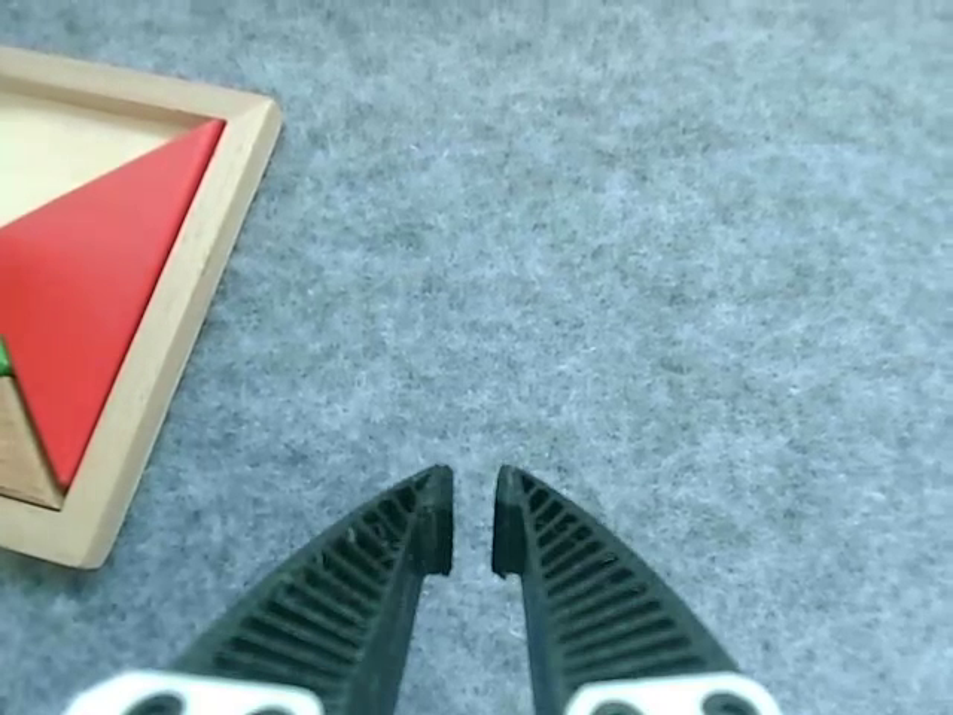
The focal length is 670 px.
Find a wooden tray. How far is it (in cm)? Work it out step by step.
Position in the image: (84, 125)
Opposite edges: (51, 561), (142, 73)
Span in pixels = sqrt((142 - 51)^2 + (561 - 73)^2) = 496 px
True span ≈ 12.3 cm
Depth = focal length * true span / span in pixels = 670 * 12.3 / 496 = 16.6 cm
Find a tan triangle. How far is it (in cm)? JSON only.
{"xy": [24, 469], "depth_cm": 14.8}
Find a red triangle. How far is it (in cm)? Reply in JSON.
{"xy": [81, 259], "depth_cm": 16.2}
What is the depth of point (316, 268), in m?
0.170
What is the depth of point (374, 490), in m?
0.153
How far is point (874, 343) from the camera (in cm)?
15.8
